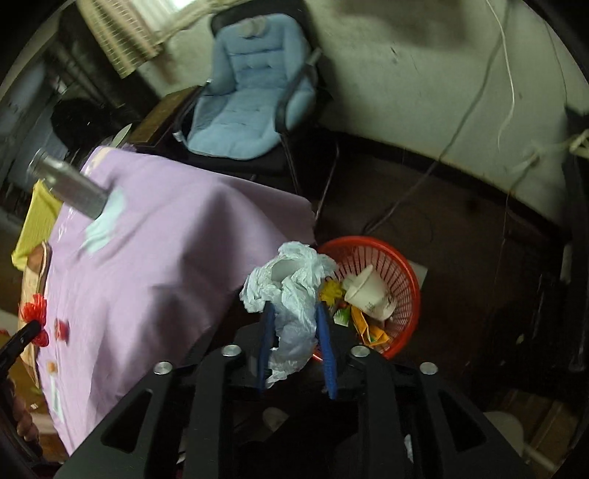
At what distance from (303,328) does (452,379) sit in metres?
0.932

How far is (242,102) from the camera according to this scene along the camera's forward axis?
30.23 inches

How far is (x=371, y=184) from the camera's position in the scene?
1.014m

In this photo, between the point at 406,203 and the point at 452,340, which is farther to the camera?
the point at 406,203

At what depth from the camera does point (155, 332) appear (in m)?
0.194

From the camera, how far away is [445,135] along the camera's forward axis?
680mm

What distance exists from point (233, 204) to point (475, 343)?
98.8cm

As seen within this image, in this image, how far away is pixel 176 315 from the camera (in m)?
0.209

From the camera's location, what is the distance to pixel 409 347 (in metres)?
0.742

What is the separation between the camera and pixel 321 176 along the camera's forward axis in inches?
43.54

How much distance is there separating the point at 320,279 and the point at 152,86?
2.061 meters

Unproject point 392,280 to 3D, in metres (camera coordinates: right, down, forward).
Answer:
(0.174, 0.051, 0.381)

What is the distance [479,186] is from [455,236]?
0.290 meters

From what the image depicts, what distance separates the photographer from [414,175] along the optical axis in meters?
0.958

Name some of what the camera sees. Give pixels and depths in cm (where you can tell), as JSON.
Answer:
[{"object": "crumpled white tissue", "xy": [291, 291], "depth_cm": 11.9}, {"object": "white paper cup", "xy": [370, 293], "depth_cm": 37.9}, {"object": "red mesh basket", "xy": [405, 280]}]

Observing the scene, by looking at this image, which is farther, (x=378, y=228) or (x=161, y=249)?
(x=378, y=228)

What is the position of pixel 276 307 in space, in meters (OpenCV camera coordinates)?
(-0.010, 0.029, 0.117)
